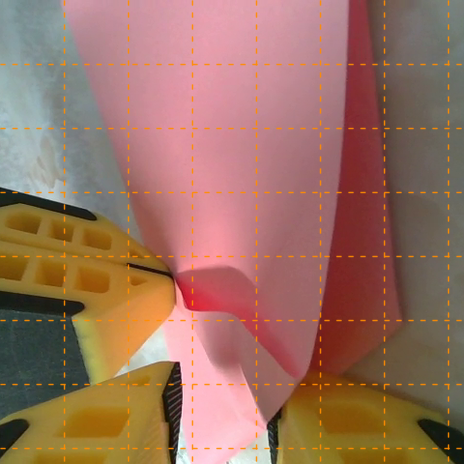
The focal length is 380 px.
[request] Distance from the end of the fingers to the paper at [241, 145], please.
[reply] 0.056 m
